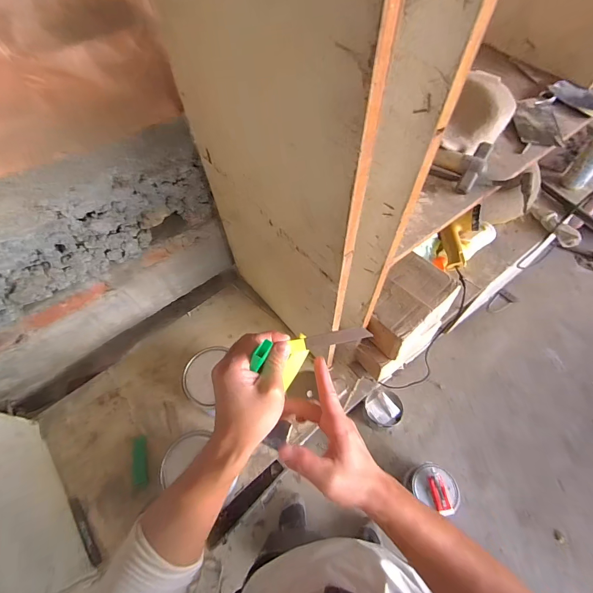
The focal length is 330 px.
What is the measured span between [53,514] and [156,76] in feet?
2.557

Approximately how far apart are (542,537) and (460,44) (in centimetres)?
153.4

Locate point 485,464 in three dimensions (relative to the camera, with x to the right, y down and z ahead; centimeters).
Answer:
(71.4, 63.2, 126.1)

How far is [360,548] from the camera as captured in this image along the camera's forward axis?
46.5cm

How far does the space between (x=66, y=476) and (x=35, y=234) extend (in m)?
0.502

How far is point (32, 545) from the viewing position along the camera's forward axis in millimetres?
531

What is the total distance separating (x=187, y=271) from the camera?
841 millimetres

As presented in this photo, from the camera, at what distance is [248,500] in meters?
1.114

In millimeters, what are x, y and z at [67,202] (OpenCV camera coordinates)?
(-386, -158, 556)

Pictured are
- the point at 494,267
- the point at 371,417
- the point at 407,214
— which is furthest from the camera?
the point at 371,417

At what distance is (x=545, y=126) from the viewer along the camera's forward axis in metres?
0.575

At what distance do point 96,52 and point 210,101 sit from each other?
181mm

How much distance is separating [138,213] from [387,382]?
3.818ft

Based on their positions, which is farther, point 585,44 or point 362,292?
point 585,44

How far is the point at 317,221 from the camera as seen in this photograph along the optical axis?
0.385 m

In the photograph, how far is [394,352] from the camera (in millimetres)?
655

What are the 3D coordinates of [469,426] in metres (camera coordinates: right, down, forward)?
(0.687, 0.516, 1.328)

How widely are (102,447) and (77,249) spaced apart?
0.430m

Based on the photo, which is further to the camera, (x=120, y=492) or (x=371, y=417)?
(x=371, y=417)

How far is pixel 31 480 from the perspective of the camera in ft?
2.065

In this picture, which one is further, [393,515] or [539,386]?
[539,386]

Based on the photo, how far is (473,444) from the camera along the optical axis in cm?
130.0

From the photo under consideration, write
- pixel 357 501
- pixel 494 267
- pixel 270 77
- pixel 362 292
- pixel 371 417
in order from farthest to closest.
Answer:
pixel 371 417 > pixel 494 267 > pixel 362 292 > pixel 357 501 > pixel 270 77
